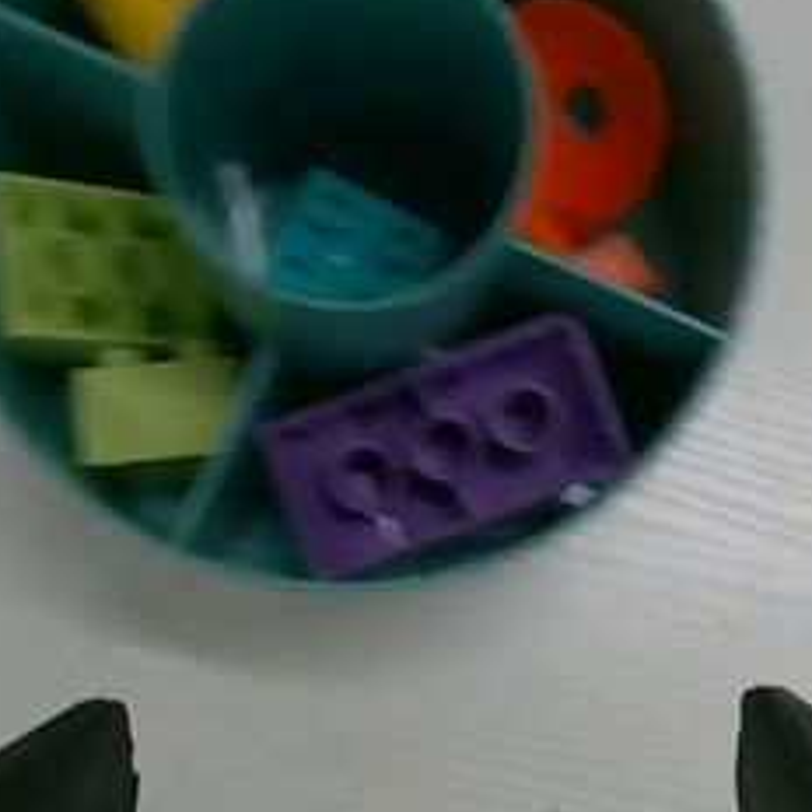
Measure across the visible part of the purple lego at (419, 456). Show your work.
Real span ≈ 6.3 cm
Edge pixels: (286, 506), (608, 387)
Apparent span = √((608 - 286)² + (506 - 387)²) = 343 px
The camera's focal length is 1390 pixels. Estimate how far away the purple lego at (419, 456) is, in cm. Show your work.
Depth = focal length × real span / apparent span = 1390 × 6.3 / 343 = 25.5 cm
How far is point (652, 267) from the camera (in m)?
0.29
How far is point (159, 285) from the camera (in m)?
0.28
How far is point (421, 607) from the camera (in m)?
0.33
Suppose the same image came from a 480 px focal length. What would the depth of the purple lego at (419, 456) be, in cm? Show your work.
Depth = focal length × real span / apparent span = 480 × 6.3 / 343 = 8.8 cm
